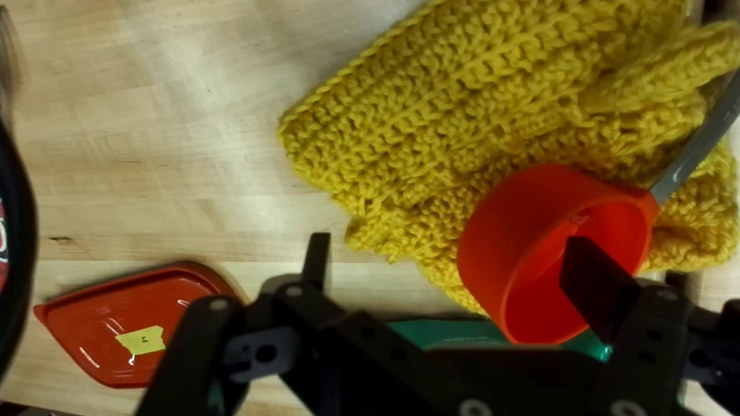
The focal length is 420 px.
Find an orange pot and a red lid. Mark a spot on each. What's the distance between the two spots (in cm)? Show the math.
Orange pot: pixel (503, 248), depth ~ 15.9 cm
Red lid: pixel (115, 329), depth ~ 37.6 cm
Gap in the image plane ~ 29.1 cm
Depth gap = 37.6 - 15.9 = 21.7 cm
Total distance = sqrt(gap in the image plane**2 + depth gap**2) = sqrt(29.1**2 + 21.7**2) = 36.3 cm
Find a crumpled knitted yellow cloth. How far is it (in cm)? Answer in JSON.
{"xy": [428, 127], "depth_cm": 17.7}
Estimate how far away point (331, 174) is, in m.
0.19
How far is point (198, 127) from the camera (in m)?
0.27
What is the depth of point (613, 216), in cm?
17.6
